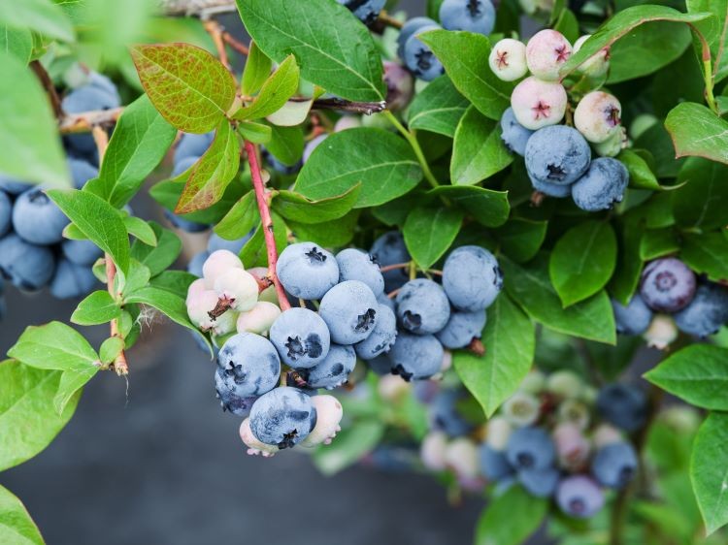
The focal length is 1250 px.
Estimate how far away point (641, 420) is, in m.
0.48
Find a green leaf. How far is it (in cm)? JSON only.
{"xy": [625, 28], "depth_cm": 27.2}
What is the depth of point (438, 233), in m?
0.32
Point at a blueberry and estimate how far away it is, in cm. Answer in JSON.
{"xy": [557, 155], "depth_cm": 30.1}
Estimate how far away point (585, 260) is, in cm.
33.6
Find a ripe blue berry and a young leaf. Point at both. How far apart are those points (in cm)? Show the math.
Ripe blue berry: at (282, 417), depth ≈ 27.4 cm
Young leaf: at (360, 167), depth ≈ 31.9 cm
Gap in the image plane ≈ 6.1 cm
Depth gap = 31.9 - 27.4 = 4.5 cm
Distance = sqrt(gap in the image plane^2 + depth gap^2) = sqrt(6.1^2 + 4.5^2) = 7.6 cm
